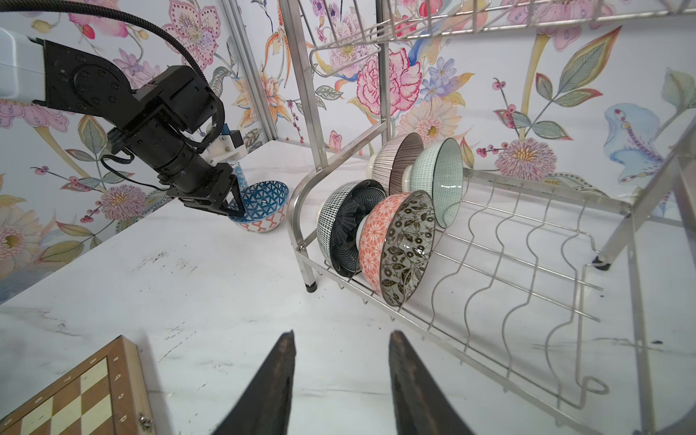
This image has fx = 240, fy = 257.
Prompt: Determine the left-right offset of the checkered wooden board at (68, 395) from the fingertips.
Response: left by 296mm

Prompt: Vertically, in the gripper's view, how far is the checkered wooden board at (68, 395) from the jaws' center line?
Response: down by 208mm

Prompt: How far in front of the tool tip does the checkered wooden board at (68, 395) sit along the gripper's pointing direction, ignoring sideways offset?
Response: 92mm

